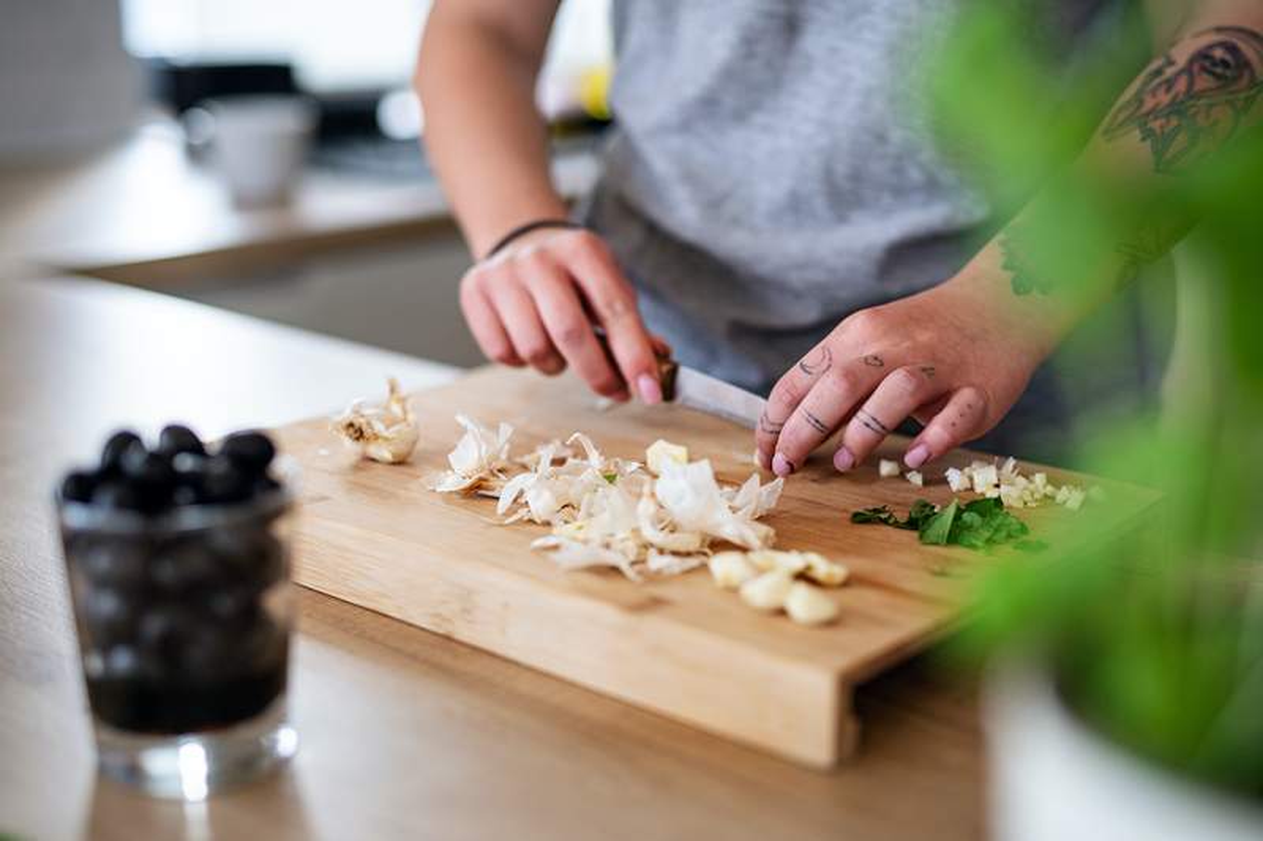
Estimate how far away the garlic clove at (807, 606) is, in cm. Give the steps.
Edge pixels: (783, 606), (838, 606)
Actual size: about 2.9 cm
Size in pixels = 838 - 783 = 55 px
Focal length: about 1490 px
Distance = focal length * actual size / size in pixels = 1490 * 2.9 / 55 = 78.6 cm
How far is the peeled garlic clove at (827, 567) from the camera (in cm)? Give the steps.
Edge pixels: (805, 554), (850, 576)
Actual size: about 2.8 cm
Size in pixels = sqrt((850 - 805)^2 + (576 - 554)^2) = 50 px
Distance = focal length * actual size / size in pixels = 1490 * 2.8 / 50 = 83.4 cm
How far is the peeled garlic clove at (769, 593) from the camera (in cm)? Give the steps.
Edge pixels: (738, 591), (789, 591)
Actual size: about 2.7 cm
Size in pixels = 789 - 738 = 51 px
Distance = focal length * actual size / size in pixels = 1490 * 2.7 / 51 = 78.9 cm
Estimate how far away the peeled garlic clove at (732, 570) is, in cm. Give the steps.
Edge pixels: (708, 569), (757, 570)
Actual size: about 2.7 cm
Size in pixels = sqrt((757 - 708)^2 + (570 - 569)^2) = 49 px
Distance = focal length * actual size / size in pixels = 1490 * 2.7 / 49 = 82.1 cm
